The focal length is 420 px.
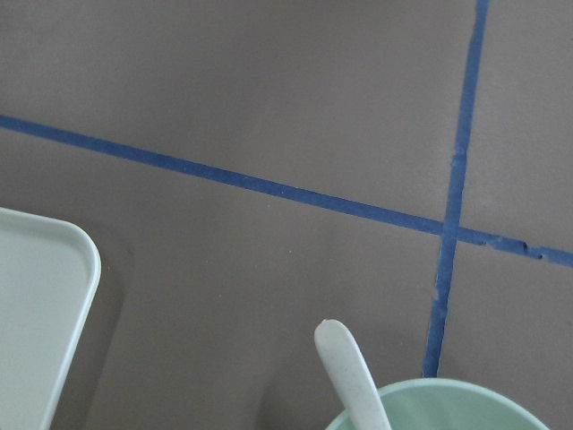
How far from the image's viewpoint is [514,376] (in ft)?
0.803

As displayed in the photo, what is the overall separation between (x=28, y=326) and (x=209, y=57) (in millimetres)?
228

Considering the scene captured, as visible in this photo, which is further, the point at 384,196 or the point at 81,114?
the point at 81,114

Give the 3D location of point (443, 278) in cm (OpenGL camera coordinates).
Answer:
(10.0, -3.9, -26.5)

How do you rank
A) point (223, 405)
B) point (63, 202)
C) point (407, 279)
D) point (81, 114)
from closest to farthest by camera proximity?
1. point (223, 405)
2. point (407, 279)
3. point (63, 202)
4. point (81, 114)

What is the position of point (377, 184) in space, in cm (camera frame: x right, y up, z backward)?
(6.2, 2.2, -28.7)

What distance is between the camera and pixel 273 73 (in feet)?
1.051

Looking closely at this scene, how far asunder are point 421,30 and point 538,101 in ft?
0.341

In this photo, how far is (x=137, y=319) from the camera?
260mm

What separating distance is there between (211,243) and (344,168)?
105 millimetres

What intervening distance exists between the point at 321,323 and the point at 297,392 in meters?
0.042

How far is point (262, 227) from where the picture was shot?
0.913 ft

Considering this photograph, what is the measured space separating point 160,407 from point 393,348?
0.142 m

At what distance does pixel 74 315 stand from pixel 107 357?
0.035 meters

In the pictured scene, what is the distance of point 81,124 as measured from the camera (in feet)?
1.012

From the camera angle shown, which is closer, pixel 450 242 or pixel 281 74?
pixel 450 242

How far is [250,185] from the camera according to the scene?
11.38 inches

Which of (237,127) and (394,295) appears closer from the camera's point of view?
(394,295)

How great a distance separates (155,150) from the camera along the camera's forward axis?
300 millimetres

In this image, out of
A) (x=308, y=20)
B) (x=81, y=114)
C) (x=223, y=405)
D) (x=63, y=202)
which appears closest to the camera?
(x=223, y=405)

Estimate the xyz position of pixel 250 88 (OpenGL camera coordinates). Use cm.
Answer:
(-2.8, 9.8, -31.6)

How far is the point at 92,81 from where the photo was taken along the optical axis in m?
0.321

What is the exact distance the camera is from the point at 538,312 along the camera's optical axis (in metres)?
0.257
